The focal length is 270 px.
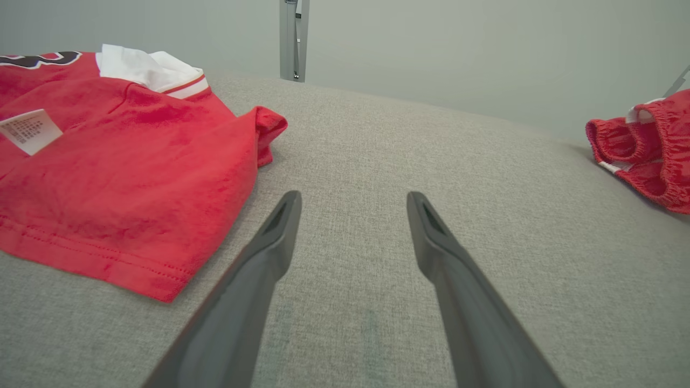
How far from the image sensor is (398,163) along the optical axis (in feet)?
0.793

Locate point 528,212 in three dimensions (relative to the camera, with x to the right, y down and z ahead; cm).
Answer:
(15.4, 2.2, 21.8)

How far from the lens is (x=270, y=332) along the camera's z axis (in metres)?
0.134

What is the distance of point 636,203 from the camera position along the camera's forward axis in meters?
0.262

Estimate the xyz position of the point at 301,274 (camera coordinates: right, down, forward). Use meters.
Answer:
(-0.025, 0.052, 0.155)

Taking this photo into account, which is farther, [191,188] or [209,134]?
[209,134]

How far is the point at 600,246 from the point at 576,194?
6.7 centimetres

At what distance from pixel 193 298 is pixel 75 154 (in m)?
0.128

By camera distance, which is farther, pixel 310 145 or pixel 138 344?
pixel 310 145

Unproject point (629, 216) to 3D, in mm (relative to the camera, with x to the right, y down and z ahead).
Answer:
(275, 30, 241)

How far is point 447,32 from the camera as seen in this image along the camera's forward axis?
1.946 feet

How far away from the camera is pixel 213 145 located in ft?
0.594

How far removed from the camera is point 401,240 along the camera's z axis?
179mm

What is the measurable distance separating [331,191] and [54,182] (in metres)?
0.172

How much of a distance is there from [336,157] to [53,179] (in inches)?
7.47

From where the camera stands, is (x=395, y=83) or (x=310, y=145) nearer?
(x=310, y=145)

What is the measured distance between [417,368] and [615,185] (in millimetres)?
320

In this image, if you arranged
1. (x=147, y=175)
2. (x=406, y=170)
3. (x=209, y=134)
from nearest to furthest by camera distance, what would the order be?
(x=147, y=175), (x=209, y=134), (x=406, y=170)

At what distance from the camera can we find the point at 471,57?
62.3 centimetres

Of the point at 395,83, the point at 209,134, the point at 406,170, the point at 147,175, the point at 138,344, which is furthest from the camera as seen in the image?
the point at 395,83

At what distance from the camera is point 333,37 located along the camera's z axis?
2.033 ft

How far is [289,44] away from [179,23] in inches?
10.26

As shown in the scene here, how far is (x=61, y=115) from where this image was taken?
18.4 cm
